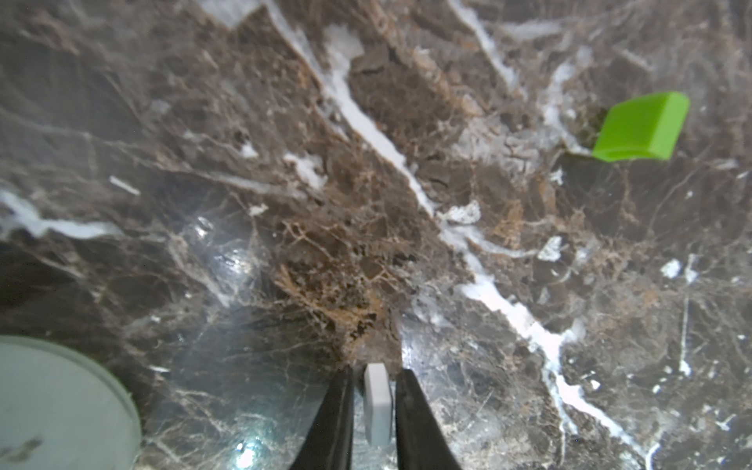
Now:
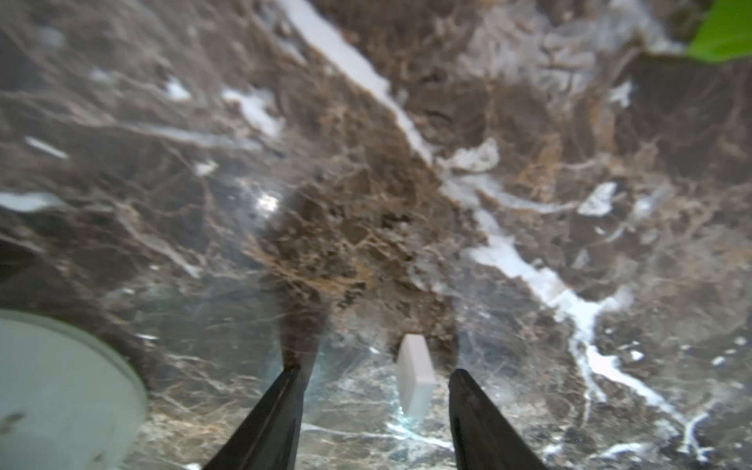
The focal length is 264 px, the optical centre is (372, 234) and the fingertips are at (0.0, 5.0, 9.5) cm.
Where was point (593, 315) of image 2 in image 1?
[557, 346]
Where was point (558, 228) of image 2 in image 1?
[525, 270]
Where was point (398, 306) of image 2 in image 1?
[402, 337]
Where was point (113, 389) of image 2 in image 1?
[115, 426]
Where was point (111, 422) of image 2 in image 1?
[111, 462]
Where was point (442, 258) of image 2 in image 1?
[439, 292]
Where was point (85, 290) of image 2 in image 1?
[111, 318]
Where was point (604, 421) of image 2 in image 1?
[578, 456]
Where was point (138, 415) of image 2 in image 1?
[129, 462]
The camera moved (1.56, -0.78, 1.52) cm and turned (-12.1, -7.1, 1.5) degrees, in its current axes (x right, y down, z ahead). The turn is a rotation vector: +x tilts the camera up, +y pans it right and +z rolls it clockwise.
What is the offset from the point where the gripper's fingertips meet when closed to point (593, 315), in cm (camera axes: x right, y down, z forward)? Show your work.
Match in image 1: (557, 346)
Lens distortion: small, but non-square pixels can throw off triangulation
Estimated depth ≈ 9.2 cm
Right of the camera ≈ 7.7 cm
Down from the camera ≈ 2.6 cm
From the fingertips = (right, down, depth) - fingertips = (7.7, 2.6, 9.2) - (0.0, 5.0, 9.5) = (7.7, -2.4, -0.3) cm
Would the fingertips close on that exact spot? no
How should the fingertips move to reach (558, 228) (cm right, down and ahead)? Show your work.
Match in image 1: (525, 270)
Lens distortion: small, but non-square pixels can throw off triangulation
Estimated depth ≈ 7.7 cm
Right of the camera = (x - centre x) * depth / focal length = (558 - 372) * 7.7 / 264 = 5.4 cm
Down from the camera = (y - centre y) * depth / focal length = (228 - 234) * 7.7 / 264 = -0.2 cm
From the fingertips = (right, down, depth) - fingertips = (5.4, -0.2, 7.7) - (0.0, 5.0, 9.5) = (5.4, -5.2, -1.8) cm
Would the fingertips close on that exact spot? no
